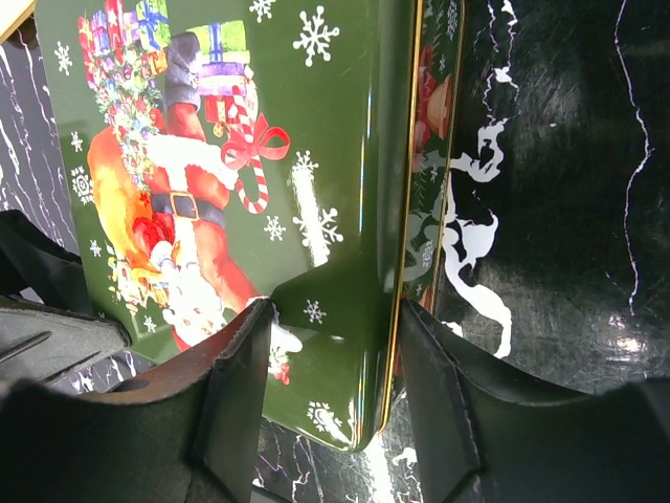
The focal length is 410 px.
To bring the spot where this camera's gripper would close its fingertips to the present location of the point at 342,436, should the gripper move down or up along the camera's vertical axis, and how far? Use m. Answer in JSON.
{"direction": "down", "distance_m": 0.047}

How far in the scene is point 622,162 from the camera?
0.425 ft

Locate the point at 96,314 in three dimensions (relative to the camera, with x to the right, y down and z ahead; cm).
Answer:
(-13.4, 3.3, 22.5)

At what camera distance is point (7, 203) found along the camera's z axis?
16.65 inches

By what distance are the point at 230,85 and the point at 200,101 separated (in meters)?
0.015

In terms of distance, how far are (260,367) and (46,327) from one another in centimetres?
14.8

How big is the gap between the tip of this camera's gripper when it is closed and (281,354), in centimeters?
2.6

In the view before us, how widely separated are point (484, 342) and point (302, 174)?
11.2cm

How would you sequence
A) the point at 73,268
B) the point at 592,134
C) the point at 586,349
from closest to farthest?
the point at 592,134
the point at 586,349
the point at 73,268

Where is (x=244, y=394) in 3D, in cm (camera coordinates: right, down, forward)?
(-2.3, 3.4, 10.1)

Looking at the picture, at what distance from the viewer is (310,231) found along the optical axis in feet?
0.406

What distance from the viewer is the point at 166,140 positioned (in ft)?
0.475

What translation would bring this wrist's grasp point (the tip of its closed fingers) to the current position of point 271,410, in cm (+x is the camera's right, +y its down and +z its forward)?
(-2.6, 4.4, 1.8)

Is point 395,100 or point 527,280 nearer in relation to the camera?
point 395,100

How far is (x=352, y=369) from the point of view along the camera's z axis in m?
0.135

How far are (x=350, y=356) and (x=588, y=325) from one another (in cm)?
9.1

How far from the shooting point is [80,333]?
0.207 meters

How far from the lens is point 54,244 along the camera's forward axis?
0.868 feet

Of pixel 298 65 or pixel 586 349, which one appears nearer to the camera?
pixel 298 65

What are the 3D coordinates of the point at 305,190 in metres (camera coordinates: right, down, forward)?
(-0.010, -0.019, 0.119)

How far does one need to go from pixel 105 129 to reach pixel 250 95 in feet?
0.269

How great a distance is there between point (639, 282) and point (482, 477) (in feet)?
0.362

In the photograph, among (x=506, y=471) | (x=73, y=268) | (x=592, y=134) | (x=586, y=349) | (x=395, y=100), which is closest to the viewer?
(x=506, y=471)

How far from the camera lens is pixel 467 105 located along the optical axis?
14.9 centimetres

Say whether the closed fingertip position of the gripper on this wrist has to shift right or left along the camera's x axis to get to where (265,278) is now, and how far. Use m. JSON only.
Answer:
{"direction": "left", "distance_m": 0.024}

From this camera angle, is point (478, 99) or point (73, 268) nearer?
point (478, 99)

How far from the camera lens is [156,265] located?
17.6cm
